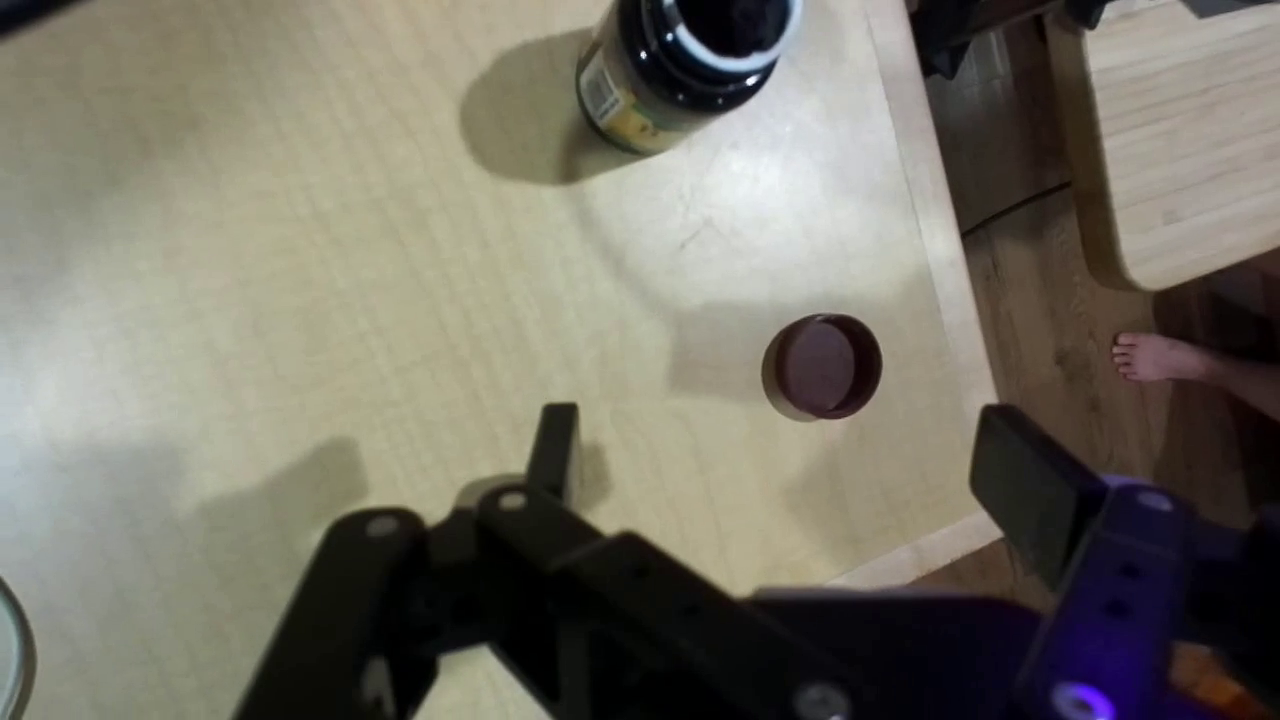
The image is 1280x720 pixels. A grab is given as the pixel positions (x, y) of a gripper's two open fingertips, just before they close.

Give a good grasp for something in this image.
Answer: [[806, 442], [840, 285]]

